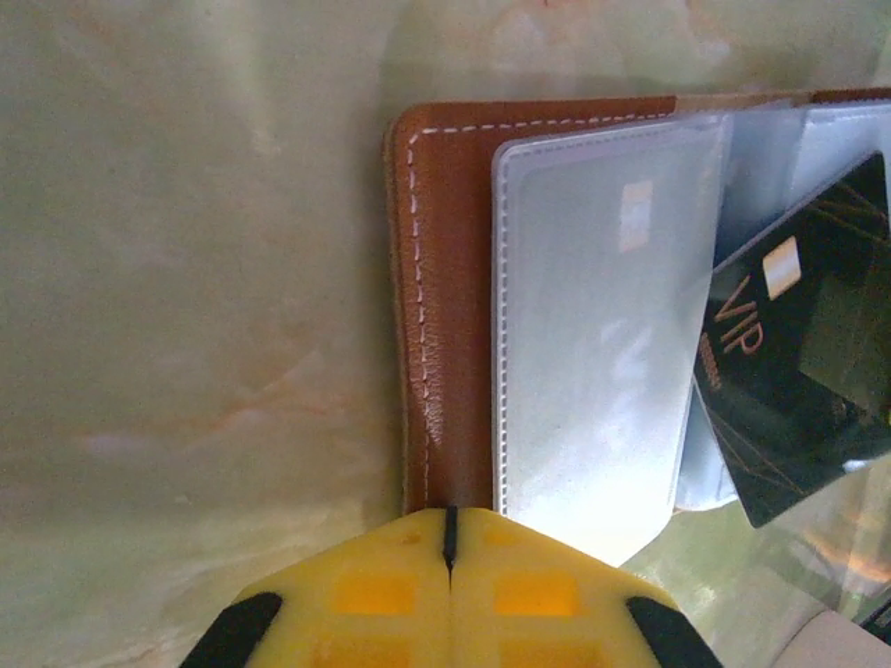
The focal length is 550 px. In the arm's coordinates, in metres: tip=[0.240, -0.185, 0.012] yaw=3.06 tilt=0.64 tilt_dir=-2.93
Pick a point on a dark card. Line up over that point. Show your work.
Dark card: at (794, 361)
Going straight down, the gripper lands at: (441, 495)
Gap right in the picture ≈ 0.079 m
Gap up in the picture ≈ 0.015 m
Picture right, in the arm's axes = (cos(yaw), sin(yaw)) = (cos(3.06), sin(3.06)) = (-0.997, 0.082)
Picture up, in the arm's axes = (-sin(yaw), cos(yaw)) = (-0.082, -0.997)
Move = gap right × picture right + gap up × picture up = 0.079 × (-0.997, 0.082) + 0.015 × (-0.082, -0.997) = (-0.080, -0.008) m
Target = tip + move = (0.240, -0.185) + (-0.080, -0.008) = (0.160, -0.193) m
Length of the move = √((-0.080)² + (-0.008)²) = 0.080 m
Lined up before moving (within 0.02 m)? 0.080 ≥ 0.02, so no
